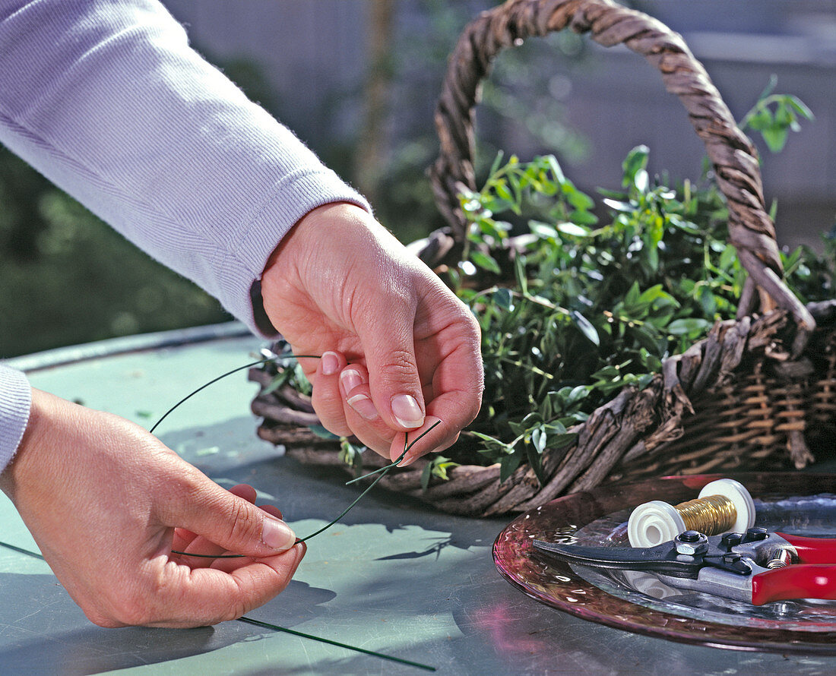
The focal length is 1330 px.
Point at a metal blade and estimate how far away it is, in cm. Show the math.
Position in the image: (626, 558)
Opposite edges: (534, 547), (701, 565)
Apparent span = √((701 - 534)² + (565 - 547)²) = 168 px
Physical span ≈ 8.5 cm
Depth = focal length × physical span / apparent span = 1330 × 8.5 / 168 = 67.3 cm
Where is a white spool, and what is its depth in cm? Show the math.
Position in the image: (672, 522)
Opposite edges: (627, 531), (751, 497)
Apparent span = √((751 - 627)² + (531 - 497)²) = 129 px
Physical span ≈ 6.8 cm
Depth = focal length × physical span / apparent span = 1330 × 6.8 / 129 = 70.1 cm
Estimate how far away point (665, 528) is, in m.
0.700
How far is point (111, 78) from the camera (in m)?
0.846
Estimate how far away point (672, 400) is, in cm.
79.7
